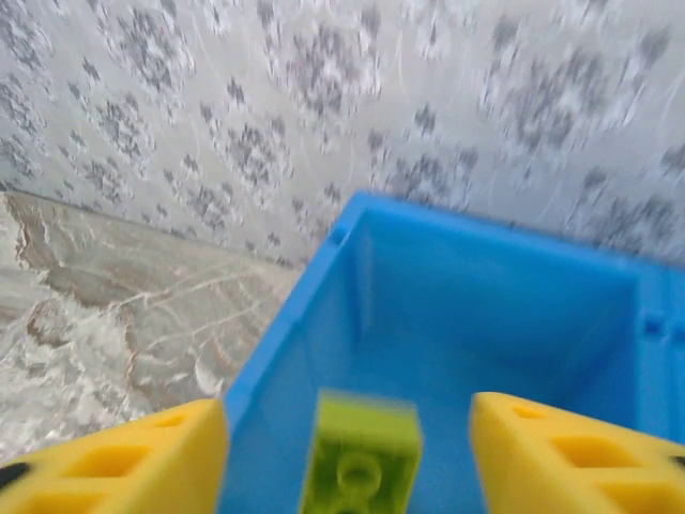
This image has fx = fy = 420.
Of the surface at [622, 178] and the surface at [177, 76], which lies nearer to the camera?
surface at [622, 178]
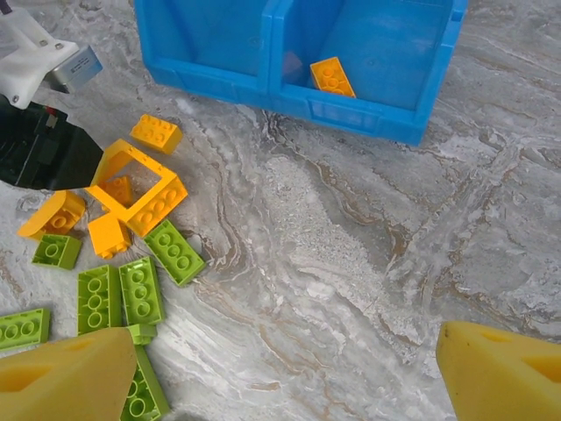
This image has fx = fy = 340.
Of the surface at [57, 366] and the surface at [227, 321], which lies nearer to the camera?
surface at [57, 366]
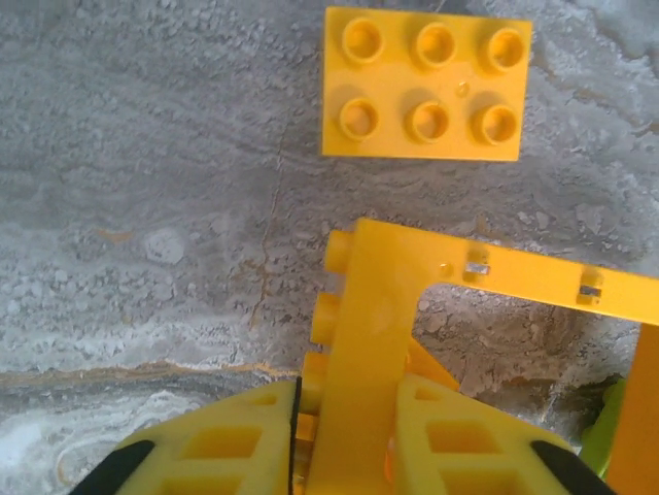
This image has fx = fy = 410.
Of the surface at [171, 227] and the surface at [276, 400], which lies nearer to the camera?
surface at [276, 400]
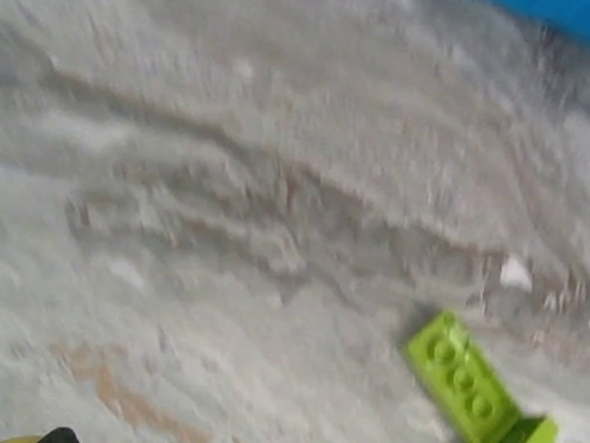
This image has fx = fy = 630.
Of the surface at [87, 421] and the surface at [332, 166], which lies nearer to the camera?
surface at [87, 421]
